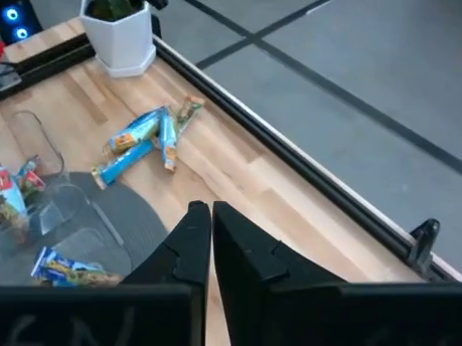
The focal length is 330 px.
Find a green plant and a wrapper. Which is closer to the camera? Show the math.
Green plant: pixel (112, 7), depth ≈ 60.5 cm
Wrapper: pixel (105, 173), depth ≈ 53.6 cm
Comparison: 53.6 < 60.5
Closer: wrapper
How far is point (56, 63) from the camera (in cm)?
73.1
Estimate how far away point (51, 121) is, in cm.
64.9
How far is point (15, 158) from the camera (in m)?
0.598
